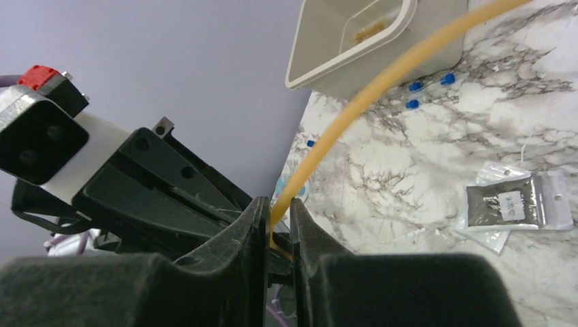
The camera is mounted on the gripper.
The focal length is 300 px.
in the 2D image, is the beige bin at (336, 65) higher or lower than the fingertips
higher

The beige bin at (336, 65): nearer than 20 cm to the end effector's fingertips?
no

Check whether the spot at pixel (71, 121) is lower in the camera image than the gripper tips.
no

